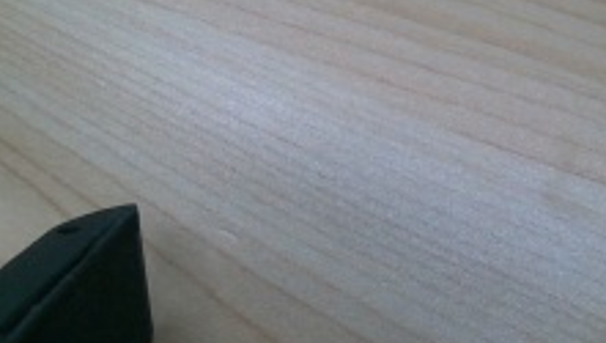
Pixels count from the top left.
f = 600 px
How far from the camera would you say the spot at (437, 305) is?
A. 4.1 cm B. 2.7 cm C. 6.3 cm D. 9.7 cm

D. 9.7 cm

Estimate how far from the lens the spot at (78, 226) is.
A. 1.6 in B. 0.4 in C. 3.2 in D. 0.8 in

C. 3.2 in

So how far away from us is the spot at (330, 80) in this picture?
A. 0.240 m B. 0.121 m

B. 0.121 m

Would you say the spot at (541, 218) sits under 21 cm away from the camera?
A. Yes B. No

A. Yes

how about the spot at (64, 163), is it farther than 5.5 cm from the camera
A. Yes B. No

A. Yes

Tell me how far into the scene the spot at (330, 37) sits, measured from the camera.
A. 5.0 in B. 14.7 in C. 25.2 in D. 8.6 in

A. 5.0 in

